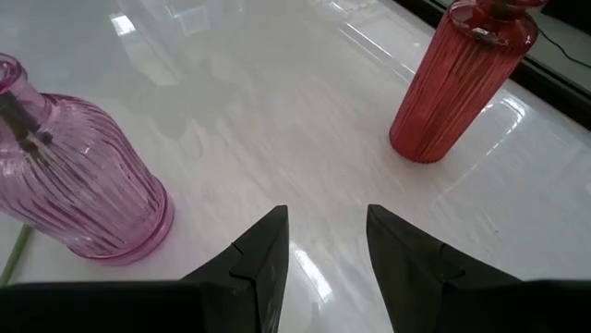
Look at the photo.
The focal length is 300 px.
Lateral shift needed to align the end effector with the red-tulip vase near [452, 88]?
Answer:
Estimate: 8.7 cm to the right.
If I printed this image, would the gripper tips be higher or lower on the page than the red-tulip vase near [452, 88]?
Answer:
The gripper tips are lower in the image.
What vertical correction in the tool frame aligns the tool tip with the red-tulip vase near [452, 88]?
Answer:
Should be 3.7 cm up.
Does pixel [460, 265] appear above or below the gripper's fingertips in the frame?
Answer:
Pixel [460, 265] appears below the gripper's fingertips in the frame.
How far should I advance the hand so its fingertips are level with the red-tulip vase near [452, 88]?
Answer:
About 10.0 cm, forward only.
